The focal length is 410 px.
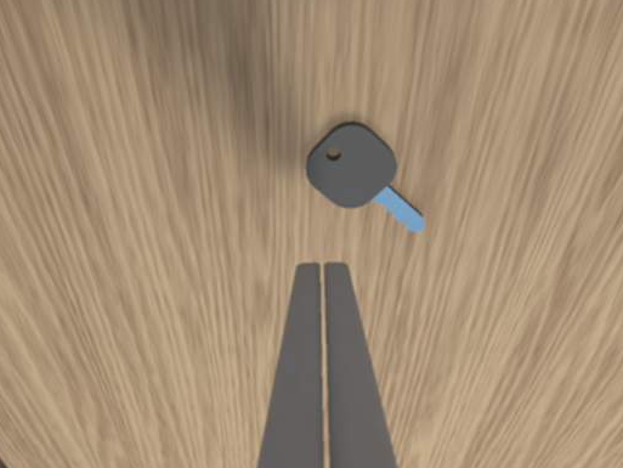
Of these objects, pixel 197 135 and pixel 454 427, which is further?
pixel 454 427

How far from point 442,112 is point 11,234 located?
0.463ft

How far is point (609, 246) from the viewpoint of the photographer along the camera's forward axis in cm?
13.3

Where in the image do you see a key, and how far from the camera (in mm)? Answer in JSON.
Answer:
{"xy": [358, 172], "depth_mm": 116}

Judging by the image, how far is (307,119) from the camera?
0.366 feet

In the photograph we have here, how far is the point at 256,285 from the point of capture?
14.7cm

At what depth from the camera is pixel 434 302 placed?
149mm

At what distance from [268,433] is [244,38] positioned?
87 mm

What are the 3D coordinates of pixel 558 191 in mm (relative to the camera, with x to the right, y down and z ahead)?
(74, -13, 122)

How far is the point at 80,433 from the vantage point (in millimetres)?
206

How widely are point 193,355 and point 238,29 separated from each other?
0.13m

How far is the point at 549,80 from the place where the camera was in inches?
4.10

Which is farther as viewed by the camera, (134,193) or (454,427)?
(454,427)

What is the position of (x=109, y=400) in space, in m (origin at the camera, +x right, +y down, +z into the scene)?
(-0.092, 0.076, 0.189)

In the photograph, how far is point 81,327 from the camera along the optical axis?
0.16 m

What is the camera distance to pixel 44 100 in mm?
110

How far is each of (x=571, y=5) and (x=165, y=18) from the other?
0.314ft
